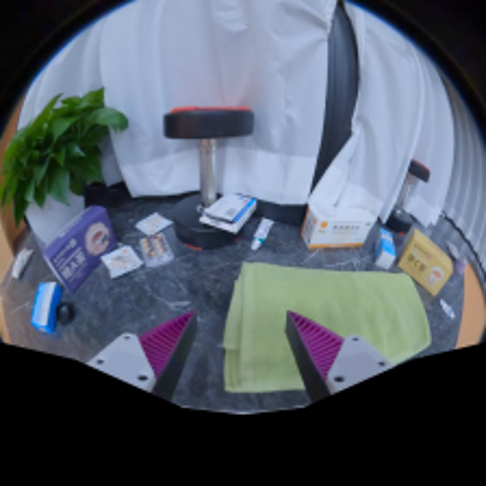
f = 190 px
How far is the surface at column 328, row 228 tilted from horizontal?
87°
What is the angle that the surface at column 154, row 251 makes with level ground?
2°
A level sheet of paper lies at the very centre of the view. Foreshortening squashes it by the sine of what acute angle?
40°
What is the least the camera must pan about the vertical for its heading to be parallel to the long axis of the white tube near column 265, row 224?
14°
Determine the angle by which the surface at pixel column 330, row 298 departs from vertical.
90°
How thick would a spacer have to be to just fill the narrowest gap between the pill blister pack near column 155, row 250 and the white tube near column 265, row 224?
161 mm
